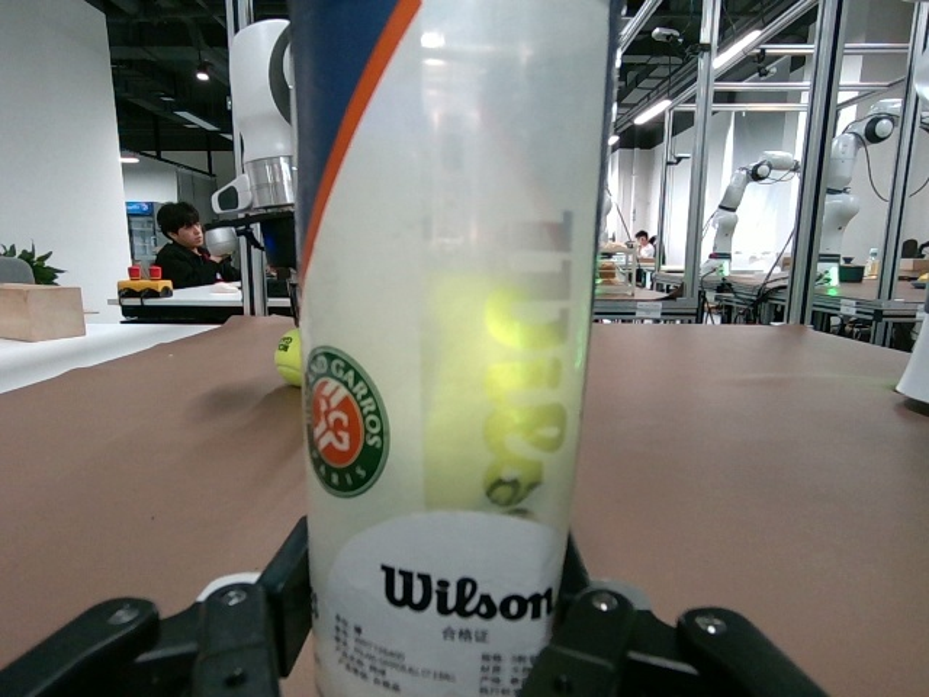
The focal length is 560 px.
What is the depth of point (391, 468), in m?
0.097
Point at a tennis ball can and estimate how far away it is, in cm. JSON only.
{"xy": [453, 116], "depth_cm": 8.3}
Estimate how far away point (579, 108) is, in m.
0.090
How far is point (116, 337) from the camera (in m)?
1.042
